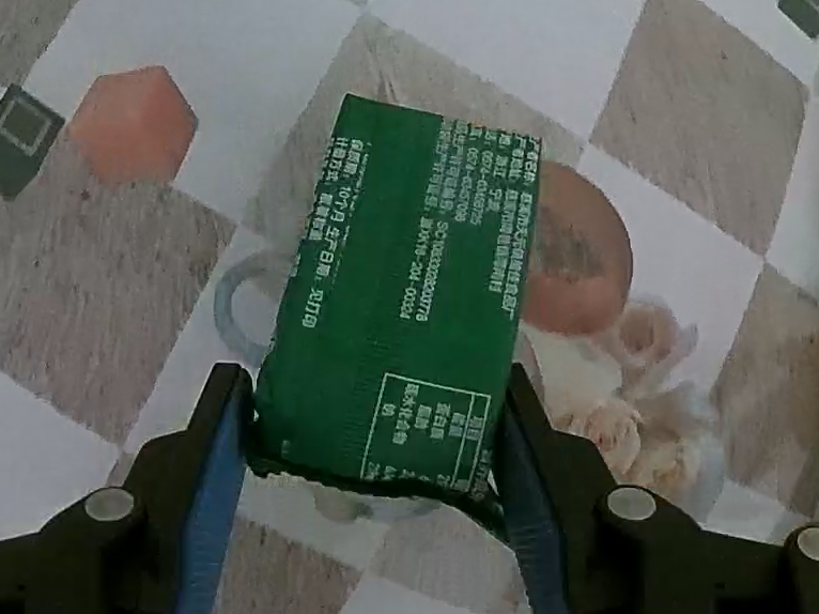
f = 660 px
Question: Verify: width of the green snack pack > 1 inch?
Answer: Yep

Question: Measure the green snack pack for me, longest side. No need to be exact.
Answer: 3 inches

